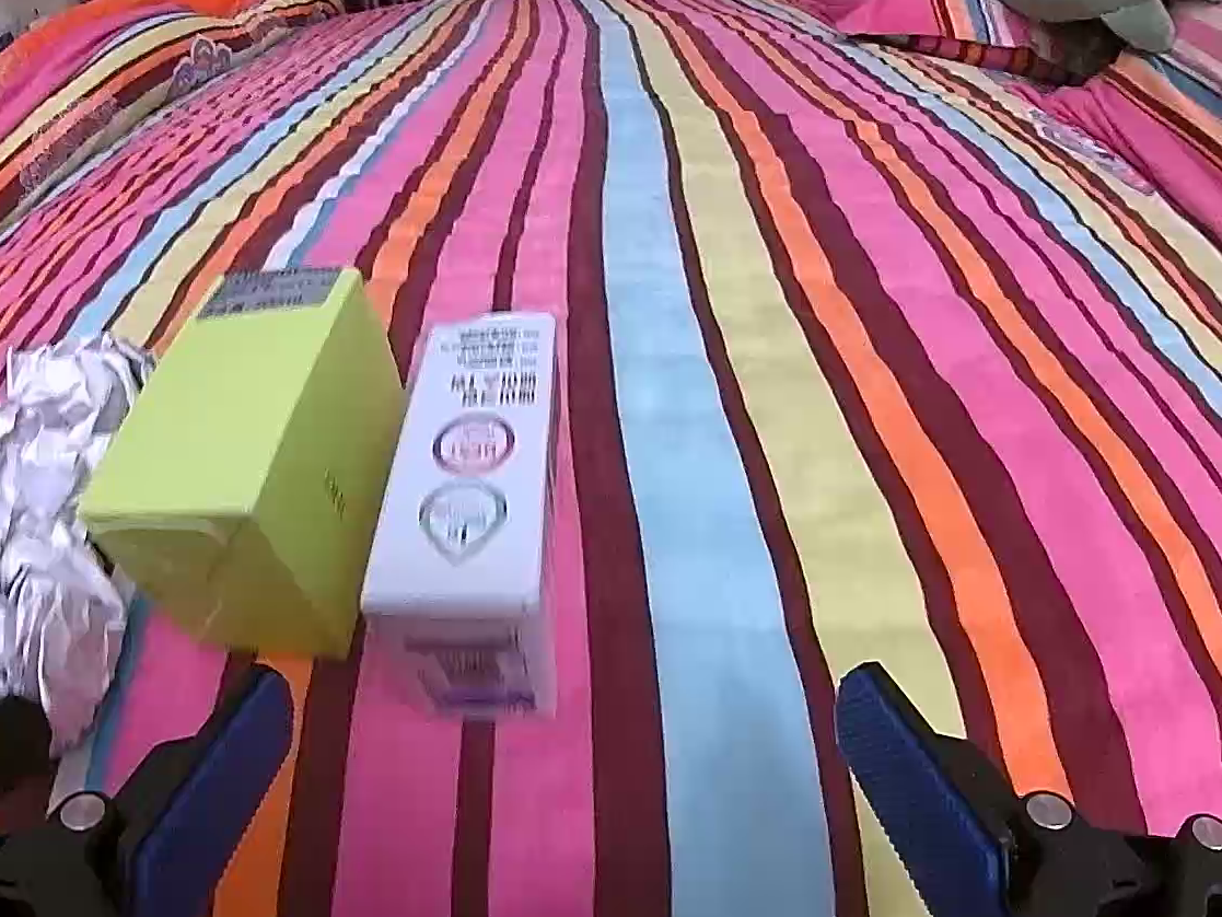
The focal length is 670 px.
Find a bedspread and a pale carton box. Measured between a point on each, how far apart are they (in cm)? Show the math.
Bedspread: pixel (912, 389), depth: about 19.7 cm
Pale carton box: pixel (456, 606), depth: about 10.3 cm
Offset across the image: about 13.9 cm
Depth offset = 19.7 - 10.3 = 9.4 cm
Total distance = sqrt(offset across the image^2 + depth offset^2) = sqrt(13.9^2 + 9.4^2) = 16.8 cm
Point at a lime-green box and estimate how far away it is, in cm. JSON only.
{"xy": [237, 487], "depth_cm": 11.2}
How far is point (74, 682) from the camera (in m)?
0.12
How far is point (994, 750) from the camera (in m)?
0.12
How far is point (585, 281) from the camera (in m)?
0.24
